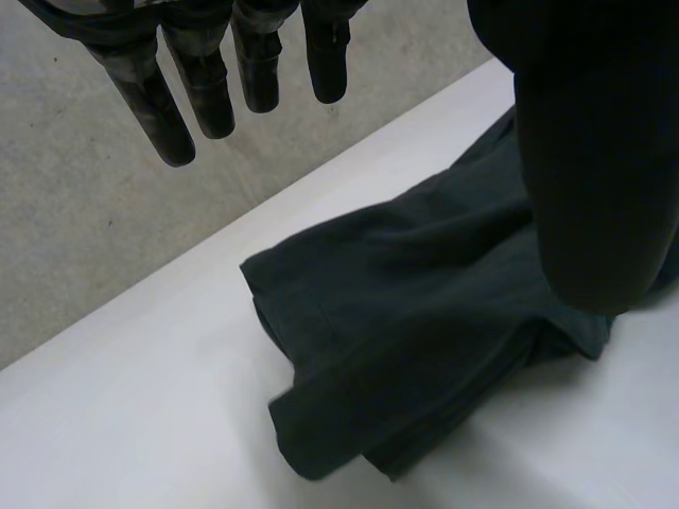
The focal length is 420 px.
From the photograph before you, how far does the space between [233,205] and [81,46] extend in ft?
0.995

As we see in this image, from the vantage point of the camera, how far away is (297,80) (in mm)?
722

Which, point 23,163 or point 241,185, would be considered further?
point 241,185

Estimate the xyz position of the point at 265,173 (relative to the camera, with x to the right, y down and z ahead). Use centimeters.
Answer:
(-13.1, -14.8, 72.9)

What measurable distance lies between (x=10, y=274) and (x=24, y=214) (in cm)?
8.7

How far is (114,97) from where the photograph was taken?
0.597 metres

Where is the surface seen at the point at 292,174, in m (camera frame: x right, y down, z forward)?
(-0.087, -0.151, 0.751)

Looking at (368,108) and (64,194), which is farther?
(368,108)

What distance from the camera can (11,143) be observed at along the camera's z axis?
0.552 metres

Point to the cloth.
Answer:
(424, 319)

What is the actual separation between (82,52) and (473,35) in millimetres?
742

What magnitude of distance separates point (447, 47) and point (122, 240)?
0.726 m

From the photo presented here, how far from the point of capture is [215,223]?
704mm

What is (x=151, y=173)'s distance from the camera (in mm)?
641

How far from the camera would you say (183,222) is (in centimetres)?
67.9

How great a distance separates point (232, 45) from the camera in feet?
2.151

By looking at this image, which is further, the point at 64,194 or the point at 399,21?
the point at 399,21

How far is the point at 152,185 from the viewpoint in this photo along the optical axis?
2.118 ft
